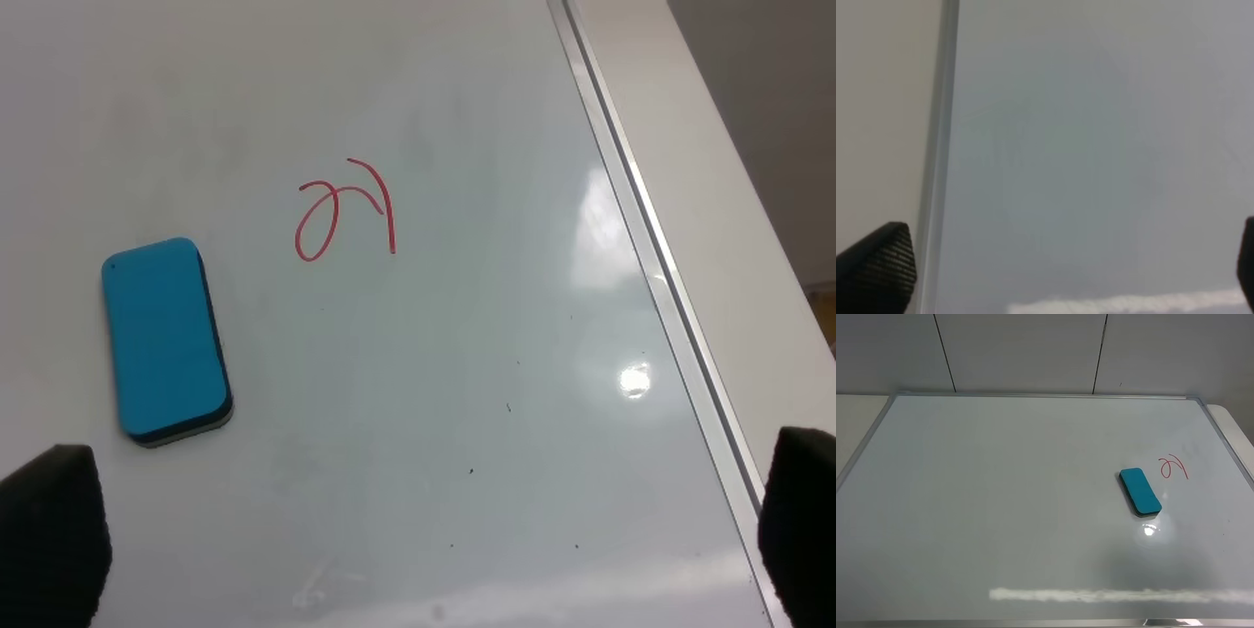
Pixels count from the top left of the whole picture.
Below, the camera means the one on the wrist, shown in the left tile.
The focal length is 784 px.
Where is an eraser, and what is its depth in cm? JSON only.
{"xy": [166, 336], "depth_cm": 39.8}
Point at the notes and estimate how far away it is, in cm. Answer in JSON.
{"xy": [345, 211], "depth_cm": 45.8}
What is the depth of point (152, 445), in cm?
37.8
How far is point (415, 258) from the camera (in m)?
0.44
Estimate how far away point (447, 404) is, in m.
0.38
